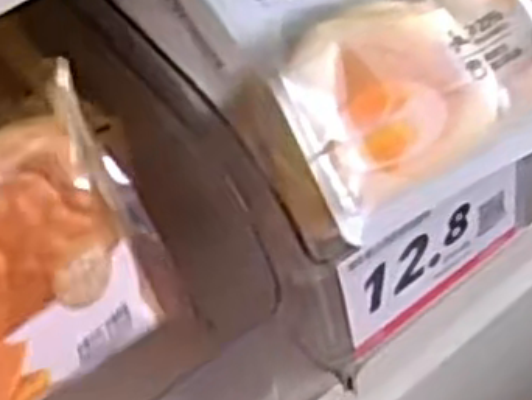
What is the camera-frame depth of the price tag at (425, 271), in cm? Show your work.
Edge pixels: (344, 308), (516, 209)
Physical size across the line of sight: about 8.3 cm
Size in the image = sqrt((516 - 344)^2 + (308 - 209)^2) = 198 px
Focal length: about 1050 px
Distance = focal length * physical size / size in the image = 1050 * 8.3 / 198 = 44.0 cm
